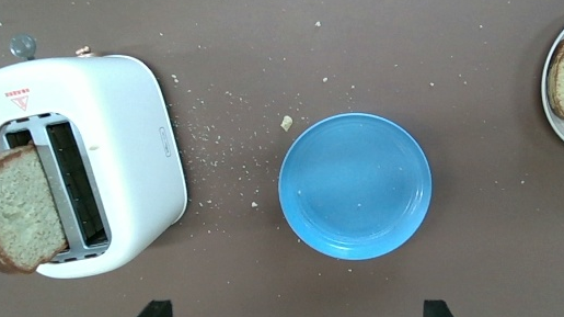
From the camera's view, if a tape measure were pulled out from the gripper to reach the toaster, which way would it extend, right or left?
Left
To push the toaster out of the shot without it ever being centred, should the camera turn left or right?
Right
